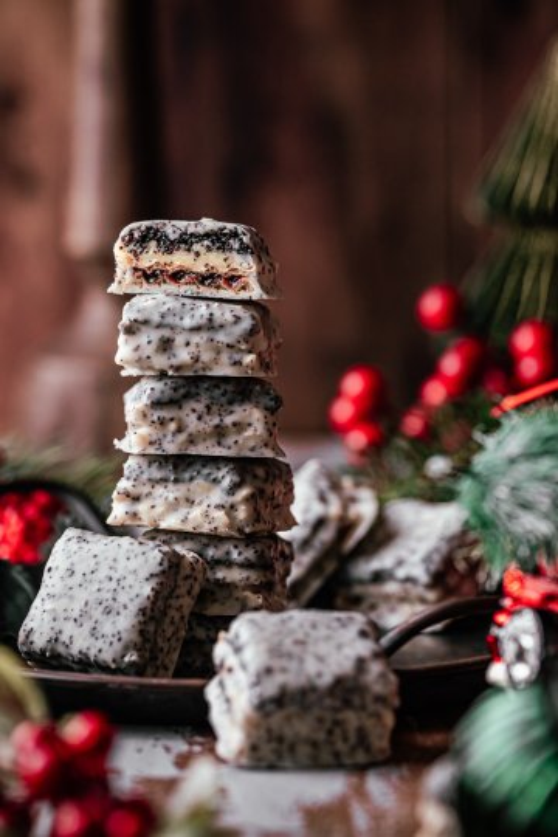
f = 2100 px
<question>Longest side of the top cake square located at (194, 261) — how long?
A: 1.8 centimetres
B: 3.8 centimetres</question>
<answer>B</answer>
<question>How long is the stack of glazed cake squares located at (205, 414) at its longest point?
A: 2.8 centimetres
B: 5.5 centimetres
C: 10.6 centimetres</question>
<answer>C</answer>
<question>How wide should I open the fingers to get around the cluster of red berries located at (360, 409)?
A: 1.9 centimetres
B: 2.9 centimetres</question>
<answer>A</answer>
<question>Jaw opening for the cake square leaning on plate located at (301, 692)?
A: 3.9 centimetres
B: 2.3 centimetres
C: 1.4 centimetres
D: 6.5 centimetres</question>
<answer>A</answer>
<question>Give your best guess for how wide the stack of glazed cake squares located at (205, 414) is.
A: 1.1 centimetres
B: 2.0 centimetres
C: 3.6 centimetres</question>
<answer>C</answer>
